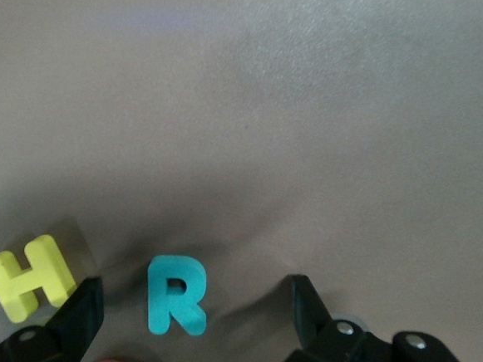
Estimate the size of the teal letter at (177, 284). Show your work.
Actual size ≈ 2.9 cm
Opposite edges: (177, 256), (177, 320)
Size in the image = 320 − 256 = 64 px
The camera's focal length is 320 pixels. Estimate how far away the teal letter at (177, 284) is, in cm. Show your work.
Distance = focal length × actual size ÷ size in the image = 320 × 2.9 ÷ 64 = 14.5 cm
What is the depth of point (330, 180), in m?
0.140
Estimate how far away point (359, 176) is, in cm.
14.0
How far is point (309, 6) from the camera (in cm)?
13.1
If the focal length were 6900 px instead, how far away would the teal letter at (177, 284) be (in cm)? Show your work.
Distance = focal length × actual size ÷ size in the image = 6900 × 2.9 ÷ 64 = 312.7 cm
